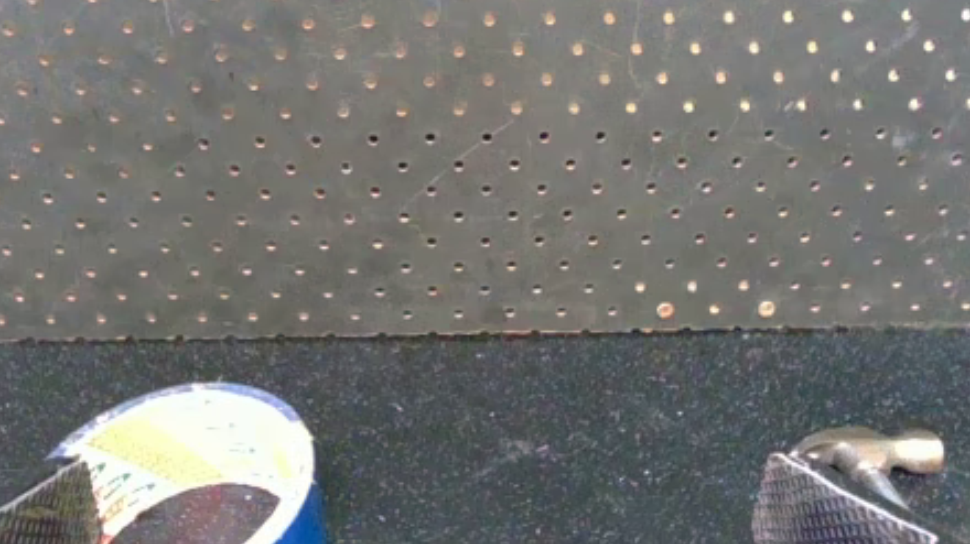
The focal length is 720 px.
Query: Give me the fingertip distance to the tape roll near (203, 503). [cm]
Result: 21.1 cm.
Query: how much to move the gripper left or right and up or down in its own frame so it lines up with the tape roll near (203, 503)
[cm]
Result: 8.9 cm left; 14.6 cm down.
